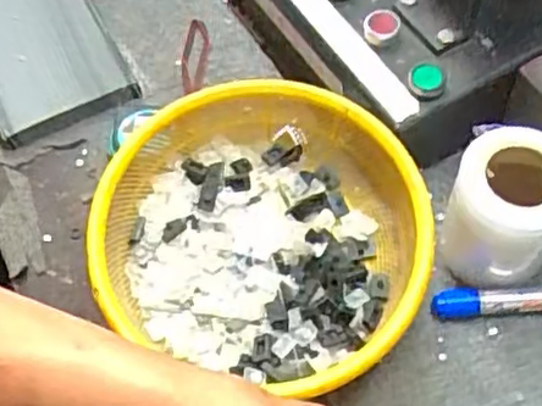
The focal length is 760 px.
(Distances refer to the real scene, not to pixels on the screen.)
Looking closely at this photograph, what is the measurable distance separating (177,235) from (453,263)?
0.203 m

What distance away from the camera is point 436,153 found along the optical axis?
1.994ft

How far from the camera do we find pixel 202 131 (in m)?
0.581

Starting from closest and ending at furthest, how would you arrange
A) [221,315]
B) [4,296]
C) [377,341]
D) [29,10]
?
[4,296] → [377,341] → [221,315] → [29,10]

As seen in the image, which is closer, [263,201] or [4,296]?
[4,296]

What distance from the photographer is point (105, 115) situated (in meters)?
0.662

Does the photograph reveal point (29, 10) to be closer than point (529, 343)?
No

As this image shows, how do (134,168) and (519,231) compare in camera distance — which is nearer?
(519,231)

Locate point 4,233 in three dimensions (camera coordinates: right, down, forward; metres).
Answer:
(-0.217, 0.025, 0.621)

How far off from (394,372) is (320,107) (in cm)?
19.9

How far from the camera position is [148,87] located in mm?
681

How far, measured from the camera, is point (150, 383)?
0.381 meters

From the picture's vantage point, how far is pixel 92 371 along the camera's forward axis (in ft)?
1.222

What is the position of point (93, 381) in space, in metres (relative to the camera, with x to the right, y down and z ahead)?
(-0.086, 0.086, 0.369)

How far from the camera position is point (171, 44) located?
2.315 ft

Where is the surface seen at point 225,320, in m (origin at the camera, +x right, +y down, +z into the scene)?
(-0.033, 0.083, 0.544)

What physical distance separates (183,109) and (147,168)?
0.062m

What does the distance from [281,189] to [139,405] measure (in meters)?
0.251

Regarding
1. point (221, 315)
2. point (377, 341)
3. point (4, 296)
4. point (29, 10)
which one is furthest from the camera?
point (29, 10)

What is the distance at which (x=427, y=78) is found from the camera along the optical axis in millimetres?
555

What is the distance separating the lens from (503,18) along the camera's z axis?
22.90 inches

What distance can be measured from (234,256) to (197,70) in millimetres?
211

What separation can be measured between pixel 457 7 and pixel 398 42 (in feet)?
0.164
